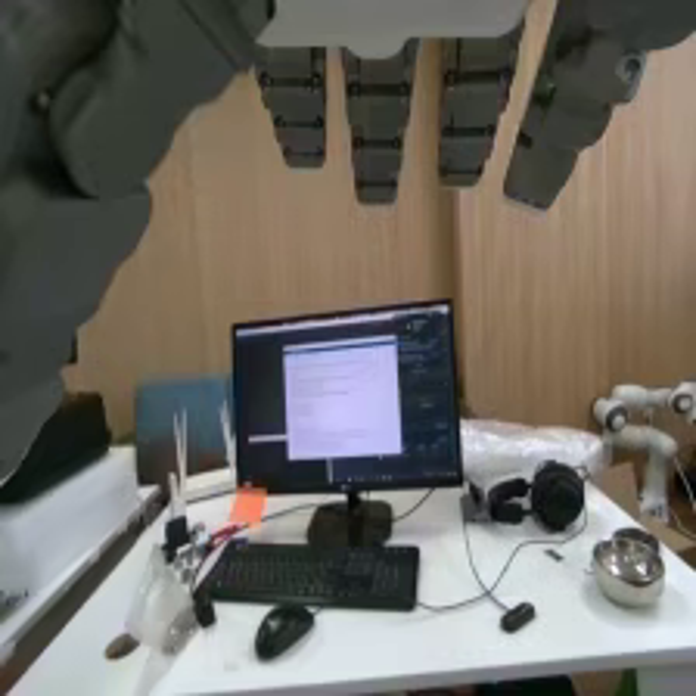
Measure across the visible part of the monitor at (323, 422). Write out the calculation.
Actual size ≈ 53.4 cm
Opposite edges: (238, 428), (458, 414)
Size in pixels = √((458 − 238)² + (428 − 414)²) = 220 px
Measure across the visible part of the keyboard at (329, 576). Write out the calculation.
Actual size ≈ 42.3 cm
Opposite edges: (212, 574), (414, 579)
Size in pixels = √((414 − 212)² + (579 − 574)²) = 202 px
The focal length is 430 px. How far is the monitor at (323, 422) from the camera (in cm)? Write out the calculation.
Depth = focal length × actual size / size in pixels = 430 × 53.4 / 220 = 104.4 cm
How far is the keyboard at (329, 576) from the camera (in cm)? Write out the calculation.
Depth = focal length × actual size / size in pixels = 430 × 42.3 / 202 = 90.0 cm
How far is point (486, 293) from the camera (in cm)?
249.9
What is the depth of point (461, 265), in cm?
248.9
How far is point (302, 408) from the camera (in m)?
1.036
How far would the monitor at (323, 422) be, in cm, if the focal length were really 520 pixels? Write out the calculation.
Depth = focal length × actual size / size in pixels = 520 × 53.4 / 220 = 126.2 cm
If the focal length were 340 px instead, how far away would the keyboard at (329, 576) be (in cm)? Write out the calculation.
Depth = focal length × actual size / size in pixels = 340 × 42.3 / 202 = 71.2 cm
